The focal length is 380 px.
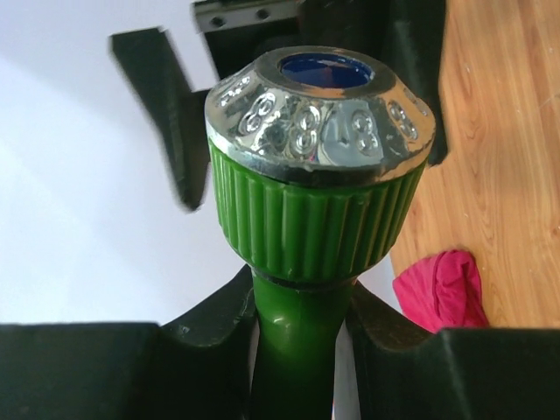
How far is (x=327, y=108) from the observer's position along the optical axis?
0.067m

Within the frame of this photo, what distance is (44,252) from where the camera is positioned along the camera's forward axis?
70.9 centimetres

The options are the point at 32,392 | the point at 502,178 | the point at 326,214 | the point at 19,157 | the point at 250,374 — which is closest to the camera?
the point at 32,392

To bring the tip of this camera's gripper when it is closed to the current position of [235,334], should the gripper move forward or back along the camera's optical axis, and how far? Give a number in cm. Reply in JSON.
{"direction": "back", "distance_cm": 7.7}

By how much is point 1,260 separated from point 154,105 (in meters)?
0.734

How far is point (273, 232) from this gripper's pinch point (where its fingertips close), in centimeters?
8.2

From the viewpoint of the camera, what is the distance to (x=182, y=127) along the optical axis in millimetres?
140

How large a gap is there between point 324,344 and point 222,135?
0.175 ft

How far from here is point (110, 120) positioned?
71.4 cm

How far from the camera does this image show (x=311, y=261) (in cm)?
7.1

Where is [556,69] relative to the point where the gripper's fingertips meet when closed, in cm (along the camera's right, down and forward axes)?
(19.7, -12.4, 11.7)

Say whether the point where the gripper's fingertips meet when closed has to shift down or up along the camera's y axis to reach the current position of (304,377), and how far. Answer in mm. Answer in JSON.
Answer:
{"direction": "down", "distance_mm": 20}

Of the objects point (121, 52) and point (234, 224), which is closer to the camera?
point (234, 224)

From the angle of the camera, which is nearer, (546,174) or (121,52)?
(121,52)

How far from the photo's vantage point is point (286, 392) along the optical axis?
0.091m

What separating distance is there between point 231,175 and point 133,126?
2.347ft

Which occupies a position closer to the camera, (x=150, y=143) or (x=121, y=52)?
(x=121, y=52)

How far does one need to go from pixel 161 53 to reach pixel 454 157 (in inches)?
14.75

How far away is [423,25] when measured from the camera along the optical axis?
0.142 meters

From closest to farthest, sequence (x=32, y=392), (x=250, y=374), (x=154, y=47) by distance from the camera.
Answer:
(x=32, y=392) < (x=250, y=374) < (x=154, y=47)

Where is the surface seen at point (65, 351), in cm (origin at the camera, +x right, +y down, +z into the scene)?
(-1.9, 1.2, 3.4)

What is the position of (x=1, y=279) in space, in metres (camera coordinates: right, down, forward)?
(-0.502, 0.126, 0.704)

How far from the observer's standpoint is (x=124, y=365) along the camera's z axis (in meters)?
0.034

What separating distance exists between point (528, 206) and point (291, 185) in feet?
1.136

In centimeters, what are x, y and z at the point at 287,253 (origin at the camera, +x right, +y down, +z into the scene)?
(0.2, 0.8, 7.1)

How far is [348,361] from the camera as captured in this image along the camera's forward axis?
7.7 cm

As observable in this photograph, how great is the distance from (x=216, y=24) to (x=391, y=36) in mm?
78
